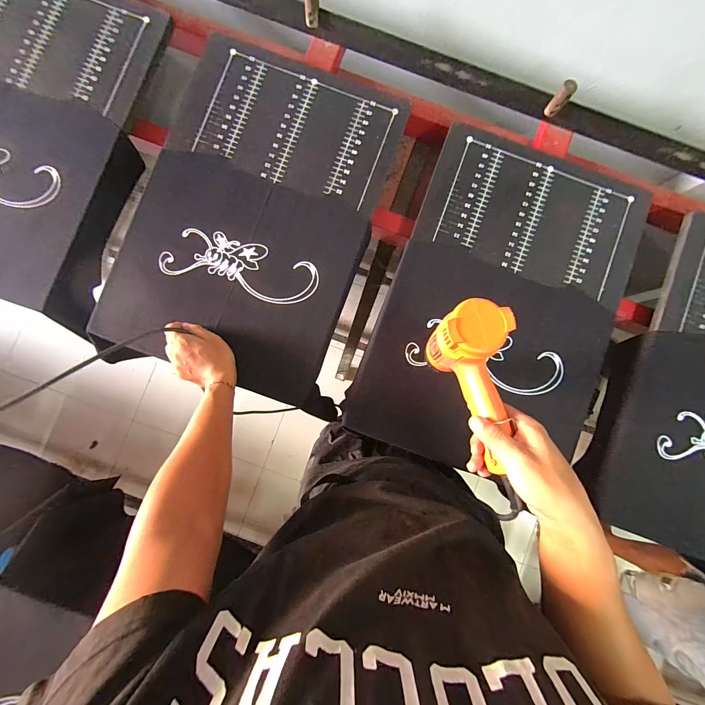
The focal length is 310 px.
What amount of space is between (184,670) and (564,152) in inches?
35.30

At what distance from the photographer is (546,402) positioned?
59.8cm

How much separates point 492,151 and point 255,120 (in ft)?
1.458

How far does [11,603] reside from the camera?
586mm

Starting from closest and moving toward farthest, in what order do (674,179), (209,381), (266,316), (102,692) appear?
1. (102,692)
2. (209,381)
3. (266,316)
4. (674,179)

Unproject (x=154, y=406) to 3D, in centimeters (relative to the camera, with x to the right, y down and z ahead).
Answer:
(-96.9, 26.4, 150.7)

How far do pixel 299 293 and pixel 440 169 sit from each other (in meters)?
0.346

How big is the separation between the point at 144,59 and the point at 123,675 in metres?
0.880

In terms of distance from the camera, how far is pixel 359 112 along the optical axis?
0.573 m

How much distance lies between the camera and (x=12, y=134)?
56.3cm

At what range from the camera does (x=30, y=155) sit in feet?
1.846

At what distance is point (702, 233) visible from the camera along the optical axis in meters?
0.584

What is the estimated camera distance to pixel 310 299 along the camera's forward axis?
549 mm

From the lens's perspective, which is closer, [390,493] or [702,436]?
[390,493]

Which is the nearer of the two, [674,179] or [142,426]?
[674,179]

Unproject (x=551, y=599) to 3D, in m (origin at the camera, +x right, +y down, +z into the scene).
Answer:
(0.214, 0.266, 0.332)

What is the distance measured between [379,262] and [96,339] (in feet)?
1.888

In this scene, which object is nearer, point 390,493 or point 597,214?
point 390,493

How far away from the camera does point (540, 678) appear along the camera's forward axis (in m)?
0.202

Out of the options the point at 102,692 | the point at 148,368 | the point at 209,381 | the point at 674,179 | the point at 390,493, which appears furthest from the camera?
the point at 148,368

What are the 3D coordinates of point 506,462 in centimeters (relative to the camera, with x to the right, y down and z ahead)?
(15.0, 10.7, 30.0)

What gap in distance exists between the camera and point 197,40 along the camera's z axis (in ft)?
1.996

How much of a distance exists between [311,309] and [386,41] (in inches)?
20.47
